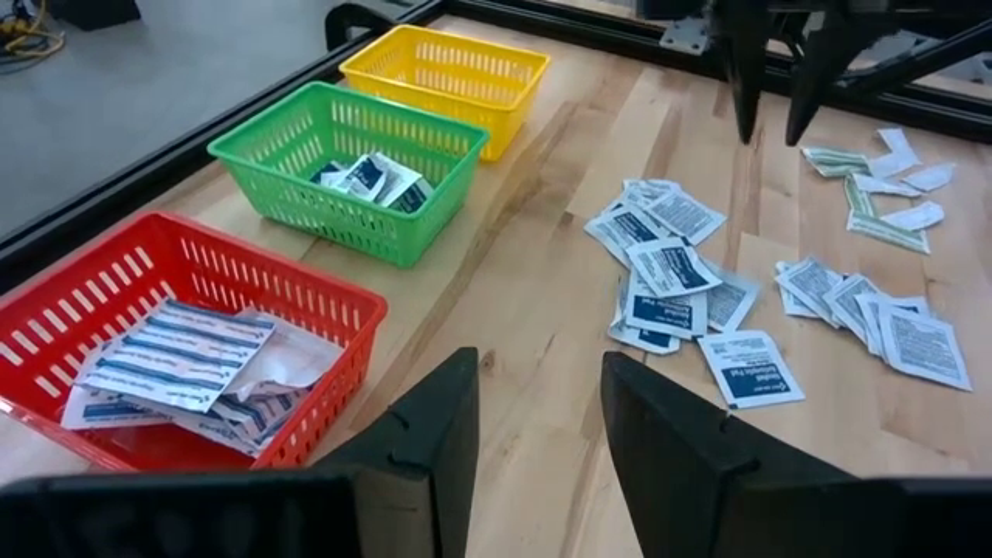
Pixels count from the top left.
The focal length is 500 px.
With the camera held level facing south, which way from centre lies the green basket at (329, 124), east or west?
East.

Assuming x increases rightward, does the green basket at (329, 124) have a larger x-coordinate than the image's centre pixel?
No.

